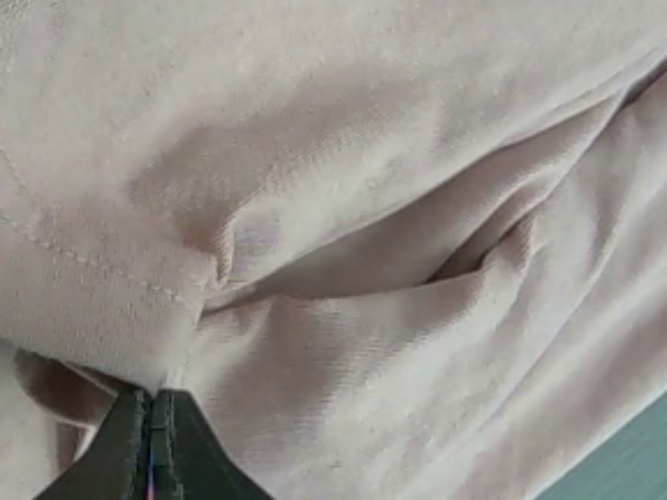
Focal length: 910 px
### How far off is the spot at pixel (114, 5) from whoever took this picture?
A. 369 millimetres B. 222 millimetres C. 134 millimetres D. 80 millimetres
C

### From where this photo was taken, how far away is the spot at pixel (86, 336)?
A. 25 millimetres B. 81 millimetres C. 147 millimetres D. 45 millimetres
C

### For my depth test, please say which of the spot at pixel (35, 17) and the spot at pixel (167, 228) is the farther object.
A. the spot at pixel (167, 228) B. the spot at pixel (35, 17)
A

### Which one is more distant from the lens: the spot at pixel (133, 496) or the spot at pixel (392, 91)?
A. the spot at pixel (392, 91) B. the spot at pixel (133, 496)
A

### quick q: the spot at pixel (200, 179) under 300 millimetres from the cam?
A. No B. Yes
B

